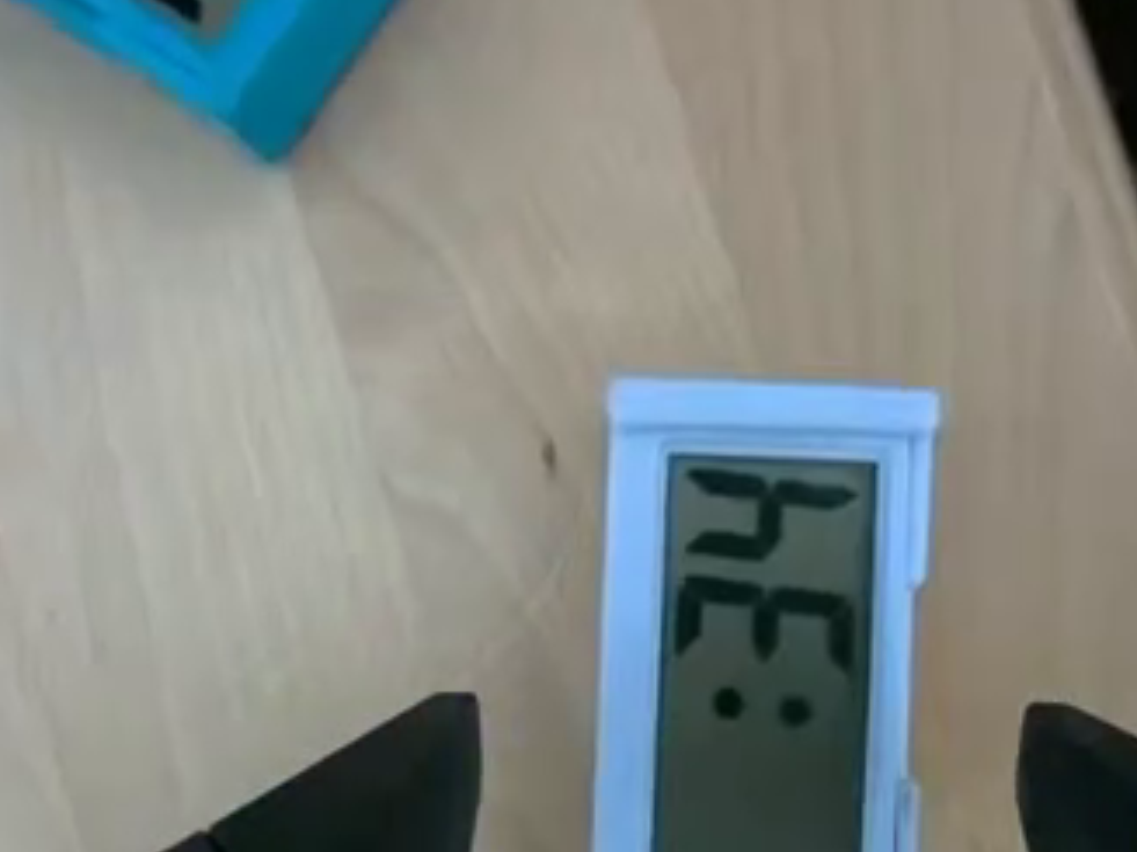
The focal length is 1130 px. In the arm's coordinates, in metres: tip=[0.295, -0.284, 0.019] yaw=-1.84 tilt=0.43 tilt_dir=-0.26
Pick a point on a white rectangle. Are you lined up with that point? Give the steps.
White rectangle: pixel (773, 676)
Where the gripper would land: (736, 738)
Offset right in the image ≈ 0.003 m
Offset up in the image ≈ 0.006 m
Image right, in the arm's axes = (cos(yaw), sin(yaw)) = (cos(-1.84), sin(-1.84)) = (-0.266, -0.964)
Image up, in the arm's axes = (-sin(yaw), cos(yaw)) = (0.964, -0.266)
Move = offset right × image right + offset up × image up = 0.003 × (-0.266, -0.964) + 0.006 × (0.964, -0.266) = (0.005, -0.004) m
Target = tip + move = (0.295, -0.284) + (0.005, -0.004) = (0.300, -0.288) m
Length of the move = √(0.005² + (-0.004)²) = 0.006 m
Lined up (within 0.02 m)? 0.006 < 0.02, so yes
